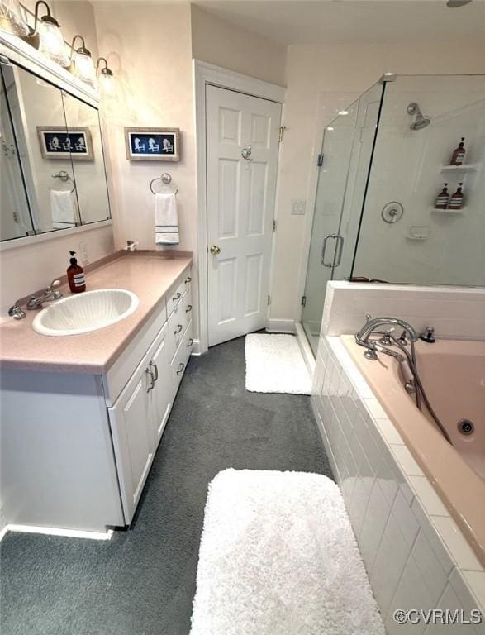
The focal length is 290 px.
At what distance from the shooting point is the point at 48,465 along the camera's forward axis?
3.49 ft

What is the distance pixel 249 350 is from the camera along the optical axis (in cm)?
263

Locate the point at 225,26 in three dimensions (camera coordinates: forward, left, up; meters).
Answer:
(1.91, 0.11, 1.93)

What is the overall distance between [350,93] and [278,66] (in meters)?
0.61

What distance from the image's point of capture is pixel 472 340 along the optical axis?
167 centimetres

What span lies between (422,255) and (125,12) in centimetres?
253

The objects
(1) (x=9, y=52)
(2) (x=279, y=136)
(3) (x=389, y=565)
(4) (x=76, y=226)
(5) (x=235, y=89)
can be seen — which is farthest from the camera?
(2) (x=279, y=136)

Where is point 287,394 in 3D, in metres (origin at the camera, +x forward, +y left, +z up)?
(2.10, -0.32, -0.56)

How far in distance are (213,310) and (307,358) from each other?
0.91 metres

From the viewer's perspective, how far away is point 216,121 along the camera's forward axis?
2.05 metres

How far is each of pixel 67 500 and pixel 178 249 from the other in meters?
1.70

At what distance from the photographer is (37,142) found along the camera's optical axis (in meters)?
1.32

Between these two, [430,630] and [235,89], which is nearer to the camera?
[430,630]

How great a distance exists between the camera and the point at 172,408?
191cm

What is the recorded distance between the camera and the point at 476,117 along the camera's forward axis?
2.01m

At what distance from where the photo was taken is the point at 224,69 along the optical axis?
1952 millimetres

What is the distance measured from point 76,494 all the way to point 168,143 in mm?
2080

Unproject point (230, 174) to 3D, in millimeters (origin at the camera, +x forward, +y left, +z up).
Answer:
(2264, 97, 1118)

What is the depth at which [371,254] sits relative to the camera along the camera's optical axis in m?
2.01

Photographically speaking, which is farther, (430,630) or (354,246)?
(354,246)

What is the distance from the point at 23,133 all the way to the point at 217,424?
5.70 ft

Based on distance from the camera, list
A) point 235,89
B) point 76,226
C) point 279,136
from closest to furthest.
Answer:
point 76,226
point 235,89
point 279,136
